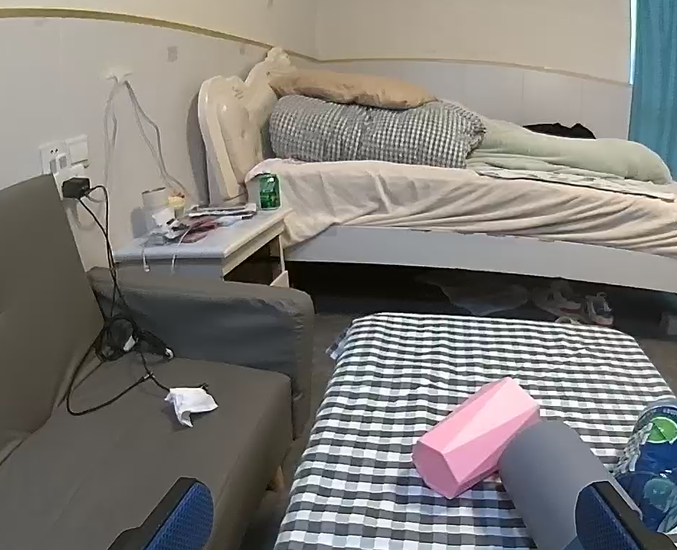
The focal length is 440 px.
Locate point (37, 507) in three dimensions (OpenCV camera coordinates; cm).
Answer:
(-49.6, 33.1, 51.3)

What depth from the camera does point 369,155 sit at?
1.64m

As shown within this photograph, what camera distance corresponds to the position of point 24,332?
0.73m

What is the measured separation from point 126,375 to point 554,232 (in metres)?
1.35

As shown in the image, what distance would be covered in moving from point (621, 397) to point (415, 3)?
2914 mm

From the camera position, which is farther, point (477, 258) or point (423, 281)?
point (423, 281)

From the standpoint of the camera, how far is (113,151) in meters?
1.15

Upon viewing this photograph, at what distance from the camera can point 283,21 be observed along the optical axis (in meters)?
2.20

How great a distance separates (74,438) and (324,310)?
1178 mm

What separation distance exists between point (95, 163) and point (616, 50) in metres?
3.06

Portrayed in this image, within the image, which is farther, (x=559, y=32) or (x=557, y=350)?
(x=559, y=32)

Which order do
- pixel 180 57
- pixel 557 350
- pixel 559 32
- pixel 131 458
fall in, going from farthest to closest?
pixel 559 32 > pixel 180 57 > pixel 131 458 > pixel 557 350

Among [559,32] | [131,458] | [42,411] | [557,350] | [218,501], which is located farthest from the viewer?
[559,32]

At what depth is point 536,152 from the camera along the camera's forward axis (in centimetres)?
181.3

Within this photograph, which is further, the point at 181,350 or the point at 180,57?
the point at 180,57

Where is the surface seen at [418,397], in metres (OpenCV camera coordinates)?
(0.079, 0.121, 0.424)

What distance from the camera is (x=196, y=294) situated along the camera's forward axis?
889 millimetres

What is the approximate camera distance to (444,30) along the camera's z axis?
256.9cm

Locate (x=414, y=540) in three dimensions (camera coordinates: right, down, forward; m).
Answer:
(0.050, 0.182, 0.264)

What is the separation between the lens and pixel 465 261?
1.50 meters

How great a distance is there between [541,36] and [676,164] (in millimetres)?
1314

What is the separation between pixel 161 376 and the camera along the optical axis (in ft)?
2.78

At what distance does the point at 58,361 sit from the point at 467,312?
4.821 ft
